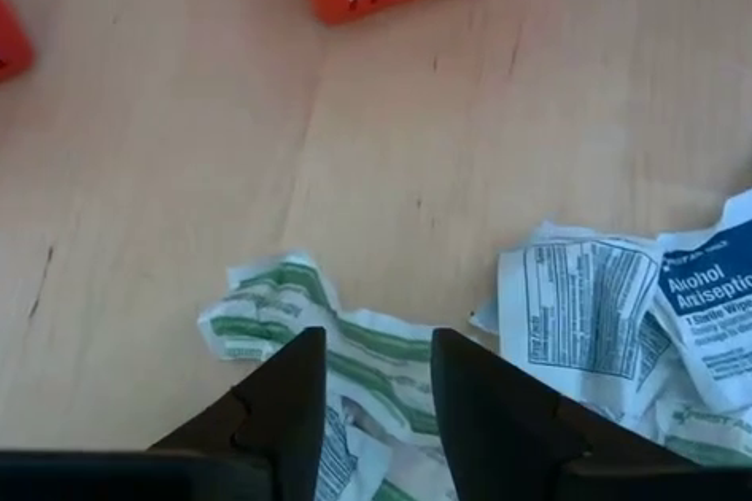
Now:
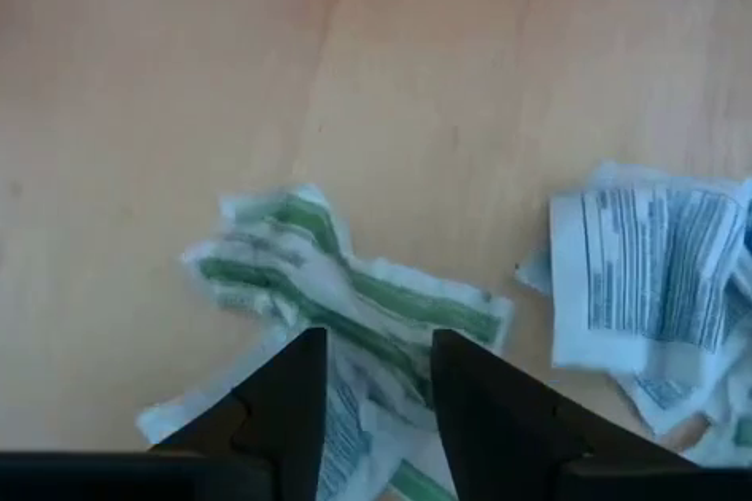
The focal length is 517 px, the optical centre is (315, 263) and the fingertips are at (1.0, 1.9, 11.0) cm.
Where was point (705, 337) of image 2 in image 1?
[624, 368]
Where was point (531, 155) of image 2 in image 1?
[483, 217]
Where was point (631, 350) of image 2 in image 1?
[567, 380]
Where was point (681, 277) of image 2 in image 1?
[606, 318]
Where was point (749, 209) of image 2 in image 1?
[664, 261]
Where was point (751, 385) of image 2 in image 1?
[674, 408]
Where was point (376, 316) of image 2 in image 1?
[361, 354]
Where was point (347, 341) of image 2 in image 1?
[336, 374]
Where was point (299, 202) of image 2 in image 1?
[292, 265]
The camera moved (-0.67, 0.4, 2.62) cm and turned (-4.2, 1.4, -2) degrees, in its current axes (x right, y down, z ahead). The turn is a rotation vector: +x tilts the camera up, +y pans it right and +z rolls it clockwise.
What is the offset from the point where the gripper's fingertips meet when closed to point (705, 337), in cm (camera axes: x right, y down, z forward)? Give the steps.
Same point in image 1: (624, 368)
Lens distortion: small
Without the rotation = (624, 368) rotated by (4.2, -1.4, 2) degrees = (600, 338)
Parallax in x = 600 - 705 = -105 px
Pixels from centre = 600 - 315 = 285 px
Depth = (focal length * move right - pixels from centre * move ahead) / parallax = (517 * (-0.67) - 285 * 2.62) / (-105) = (-346.39 - 746.7) / (-105) = -1093.09 / (-105) = 10.4 cm
Right of the camera = (x - centre x) * depth / focal length = (705 - 315) * 10.4 / 517 = 7.8 cm
Down from the camera = (y - centre y) * depth / focal length = (337 - 263) * 10.4 / 517 = 1.5 cm
From the fingertips = (right, down, depth) - fingertips = (7.8, 1.5, 10.4) - (1.0, 1.9, 11.0) = (6.8, -0.4, -0.6) cm
Between the fingers? no
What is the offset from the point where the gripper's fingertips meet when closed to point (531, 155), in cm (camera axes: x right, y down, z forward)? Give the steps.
Same point in image 1: (483, 217)
Lens distortion: small
Without the rotation = (483, 217) rotated by (4.2, -1.4, 2) degrees = (473, 185)
Parallax in x = 473 - 531 = -58 px
Pixels from centre = 473 - 315 = 158 px
Depth = (focal length * move right - pixels from centre * move ahead) / parallax = (517 * (-0.67) - 158 * 2.62) / (-58) = (-346.39 - 413.96) / (-58) = -760.35 / (-58) = 13.1 cm
Right of the camera = (x - centre x) * depth / focal length = (531 - 315) * 13.1 / 517 = 5.5 cm
Down from the camera = (y - centre y) * depth / focal length = (155 - 263) * 13.1 / 517 = -2.7 cm
From the fingertips = (right, down, depth) - fingertips = (5.5, -2.7, 13.1) - (1.0, 1.9, 11.0) = (4.5, -4.6, 2.1) cm
Between the fingers? no
